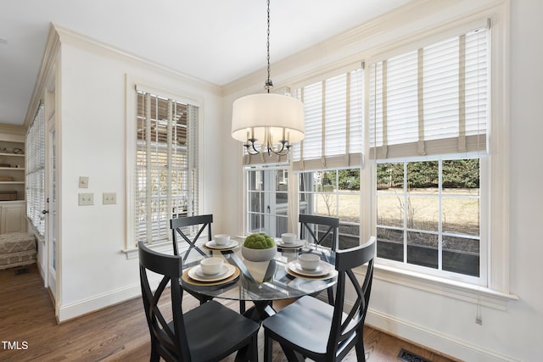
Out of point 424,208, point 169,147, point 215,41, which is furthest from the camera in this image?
point 169,147

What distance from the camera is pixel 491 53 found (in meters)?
1.66

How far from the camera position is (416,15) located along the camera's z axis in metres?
1.97

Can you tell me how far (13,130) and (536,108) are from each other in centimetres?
857

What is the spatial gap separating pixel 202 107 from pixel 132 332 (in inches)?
106

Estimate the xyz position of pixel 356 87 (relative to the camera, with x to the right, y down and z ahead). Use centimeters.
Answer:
(82, -90, 232)

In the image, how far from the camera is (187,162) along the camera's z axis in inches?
130

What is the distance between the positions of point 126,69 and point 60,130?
0.95 m

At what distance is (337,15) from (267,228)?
95.6 inches

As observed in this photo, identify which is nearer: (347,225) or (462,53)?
(462,53)

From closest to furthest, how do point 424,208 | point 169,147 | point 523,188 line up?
point 523,188 < point 424,208 < point 169,147

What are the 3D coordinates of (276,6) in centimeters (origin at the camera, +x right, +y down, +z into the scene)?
(4, -143, 197)

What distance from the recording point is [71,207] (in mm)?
2305

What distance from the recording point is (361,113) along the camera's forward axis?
229 cm

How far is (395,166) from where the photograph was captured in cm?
220

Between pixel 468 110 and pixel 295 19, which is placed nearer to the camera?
pixel 468 110

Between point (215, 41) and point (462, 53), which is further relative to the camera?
point (215, 41)

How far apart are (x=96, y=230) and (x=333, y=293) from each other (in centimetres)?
246

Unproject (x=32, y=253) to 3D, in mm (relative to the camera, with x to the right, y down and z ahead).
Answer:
(-3670, 1121, 3713)

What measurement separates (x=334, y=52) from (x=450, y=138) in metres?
1.38

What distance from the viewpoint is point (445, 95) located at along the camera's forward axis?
72.8 inches

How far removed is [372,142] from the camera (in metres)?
2.22

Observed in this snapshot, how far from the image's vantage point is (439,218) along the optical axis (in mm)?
1937
